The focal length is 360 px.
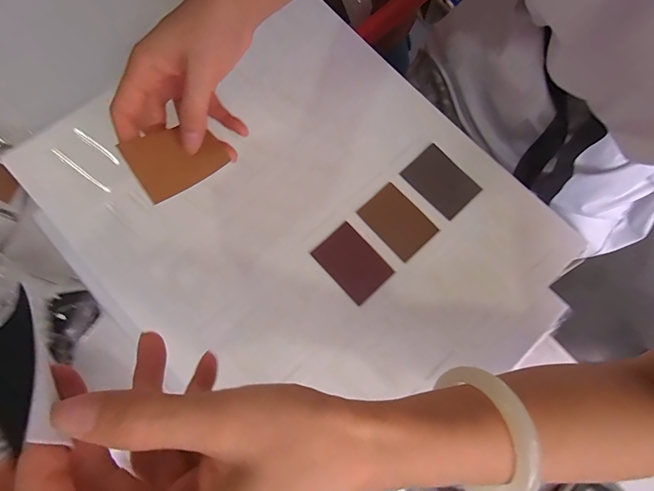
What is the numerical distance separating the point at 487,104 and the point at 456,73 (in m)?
0.052

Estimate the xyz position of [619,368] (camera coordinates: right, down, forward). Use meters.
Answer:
(0.190, 0.080, 0.235)

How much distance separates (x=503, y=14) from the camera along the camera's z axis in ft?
1.186

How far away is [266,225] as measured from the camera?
350 millimetres

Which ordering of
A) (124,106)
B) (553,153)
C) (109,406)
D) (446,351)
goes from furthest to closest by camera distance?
(553,153) > (446,351) > (124,106) > (109,406)

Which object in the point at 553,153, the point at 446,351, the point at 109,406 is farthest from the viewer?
the point at 553,153

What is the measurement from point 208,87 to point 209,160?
0.052 metres

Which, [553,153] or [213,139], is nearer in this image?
[213,139]

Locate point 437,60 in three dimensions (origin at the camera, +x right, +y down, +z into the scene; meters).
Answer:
(0.131, -0.219, 0.428)

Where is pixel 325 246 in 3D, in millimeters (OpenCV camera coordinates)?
(-1, 1, 343)

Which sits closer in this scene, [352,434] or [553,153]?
[352,434]

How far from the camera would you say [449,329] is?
325 millimetres

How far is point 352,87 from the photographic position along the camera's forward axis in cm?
38.2

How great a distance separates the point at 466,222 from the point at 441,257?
0.044 meters

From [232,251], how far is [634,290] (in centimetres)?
137.8

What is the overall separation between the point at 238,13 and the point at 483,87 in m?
0.270

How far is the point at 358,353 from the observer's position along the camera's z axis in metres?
0.321

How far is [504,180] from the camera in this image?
35.6 centimetres

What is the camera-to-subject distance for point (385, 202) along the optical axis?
0.348 m

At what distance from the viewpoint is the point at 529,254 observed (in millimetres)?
343

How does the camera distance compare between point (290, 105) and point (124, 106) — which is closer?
point (124, 106)

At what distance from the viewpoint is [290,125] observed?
0.374 metres
